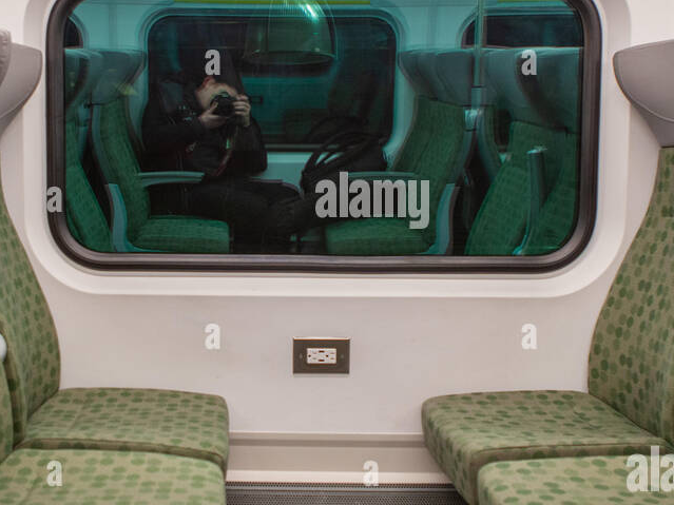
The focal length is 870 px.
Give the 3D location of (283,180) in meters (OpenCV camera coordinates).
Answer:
(-0.19, -0.26, 3.18)

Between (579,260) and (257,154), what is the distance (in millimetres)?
1216

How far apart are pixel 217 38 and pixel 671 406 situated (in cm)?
195

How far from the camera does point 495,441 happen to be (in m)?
2.49

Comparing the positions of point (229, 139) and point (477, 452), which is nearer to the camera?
point (477, 452)

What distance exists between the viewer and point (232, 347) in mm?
3024

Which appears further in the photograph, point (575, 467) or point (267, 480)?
point (267, 480)

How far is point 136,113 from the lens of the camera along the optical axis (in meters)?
3.18

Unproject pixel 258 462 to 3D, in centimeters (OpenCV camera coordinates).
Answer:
(-27, 73, 305)

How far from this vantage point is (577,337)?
9.91 ft

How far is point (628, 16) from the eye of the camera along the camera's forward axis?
115 inches

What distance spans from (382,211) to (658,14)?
1162 mm

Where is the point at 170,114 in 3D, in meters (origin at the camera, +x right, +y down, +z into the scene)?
(-0.60, -0.50, 3.17)

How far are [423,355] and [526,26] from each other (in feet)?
4.00

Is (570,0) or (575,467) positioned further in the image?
(570,0)

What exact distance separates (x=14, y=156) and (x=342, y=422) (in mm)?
1462

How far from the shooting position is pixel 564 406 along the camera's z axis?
111 inches

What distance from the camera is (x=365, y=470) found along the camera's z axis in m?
3.03

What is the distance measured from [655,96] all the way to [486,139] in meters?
0.61

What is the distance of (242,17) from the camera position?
310cm

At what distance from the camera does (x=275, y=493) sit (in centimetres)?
293
